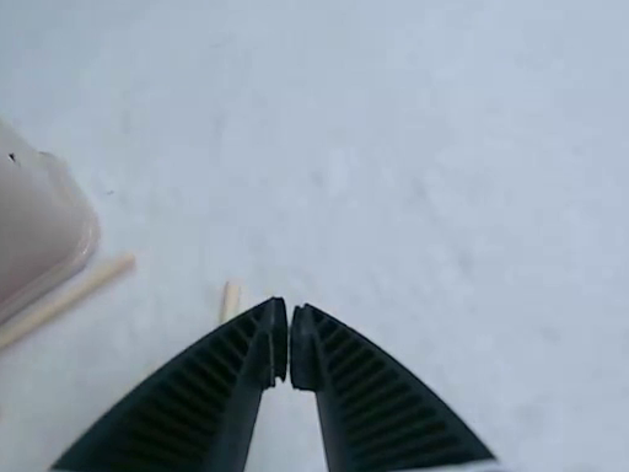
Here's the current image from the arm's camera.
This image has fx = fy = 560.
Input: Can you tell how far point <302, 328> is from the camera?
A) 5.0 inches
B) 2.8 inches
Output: A
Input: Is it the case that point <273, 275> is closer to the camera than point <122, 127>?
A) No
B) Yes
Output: B
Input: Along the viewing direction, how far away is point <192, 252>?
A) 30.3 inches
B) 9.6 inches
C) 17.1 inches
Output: B
